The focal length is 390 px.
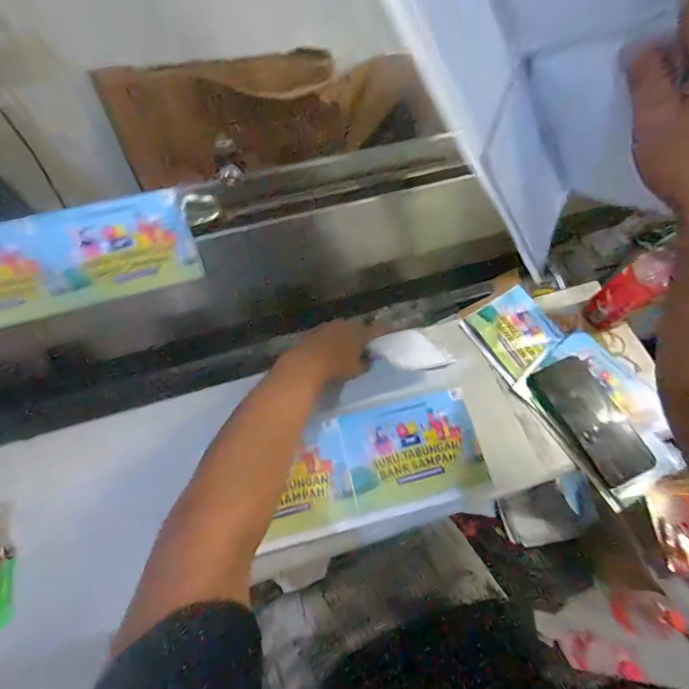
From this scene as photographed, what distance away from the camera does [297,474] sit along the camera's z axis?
1.391 ft

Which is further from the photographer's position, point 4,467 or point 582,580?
point 582,580

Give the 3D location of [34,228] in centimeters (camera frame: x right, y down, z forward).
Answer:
(-34.4, -12.9, 42.7)

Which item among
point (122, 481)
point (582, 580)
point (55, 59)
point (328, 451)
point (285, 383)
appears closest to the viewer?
point (285, 383)

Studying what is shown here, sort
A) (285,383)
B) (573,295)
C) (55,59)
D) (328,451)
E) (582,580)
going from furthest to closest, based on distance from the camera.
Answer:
(582,580), (55,59), (573,295), (328,451), (285,383)

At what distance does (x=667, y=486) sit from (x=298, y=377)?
0.45 metres

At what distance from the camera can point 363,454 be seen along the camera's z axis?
0.43 m

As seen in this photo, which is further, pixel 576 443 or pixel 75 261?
pixel 576 443

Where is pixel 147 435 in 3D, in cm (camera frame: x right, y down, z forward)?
(-30.7, 14.1, 60.0)

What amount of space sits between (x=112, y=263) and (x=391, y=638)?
1.890ft

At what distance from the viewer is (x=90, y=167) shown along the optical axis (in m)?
0.90

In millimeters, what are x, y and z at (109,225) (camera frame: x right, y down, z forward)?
(-270, -137, 444)

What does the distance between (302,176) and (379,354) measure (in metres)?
0.28

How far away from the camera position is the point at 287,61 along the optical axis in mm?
802

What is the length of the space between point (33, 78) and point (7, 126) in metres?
0.11

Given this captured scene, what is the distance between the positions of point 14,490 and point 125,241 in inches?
12.98

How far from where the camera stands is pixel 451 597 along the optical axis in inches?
19.39

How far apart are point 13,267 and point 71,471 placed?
27.1cm

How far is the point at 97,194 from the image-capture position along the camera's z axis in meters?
0.94

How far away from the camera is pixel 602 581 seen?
32.41 inches

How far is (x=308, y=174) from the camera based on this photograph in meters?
0.56

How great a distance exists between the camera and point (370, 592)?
0.52 metres
